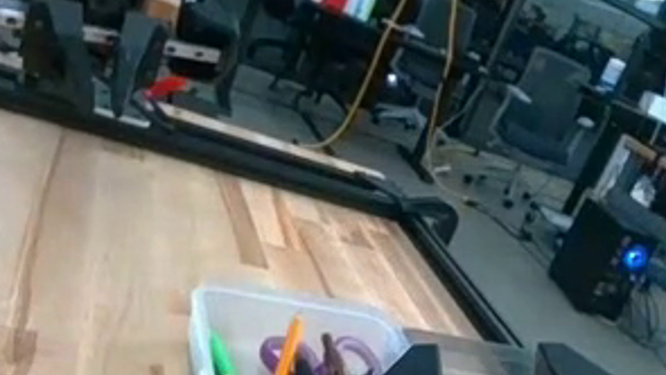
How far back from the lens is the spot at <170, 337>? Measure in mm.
448 millimeters
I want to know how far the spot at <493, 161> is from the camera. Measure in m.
4.633 meters
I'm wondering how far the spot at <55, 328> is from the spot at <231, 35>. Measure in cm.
25.6 centimeters
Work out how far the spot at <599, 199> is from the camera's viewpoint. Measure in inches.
135.6 inches
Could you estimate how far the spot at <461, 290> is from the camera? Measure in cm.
66.8 centimeters
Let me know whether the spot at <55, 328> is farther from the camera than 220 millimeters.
Yep
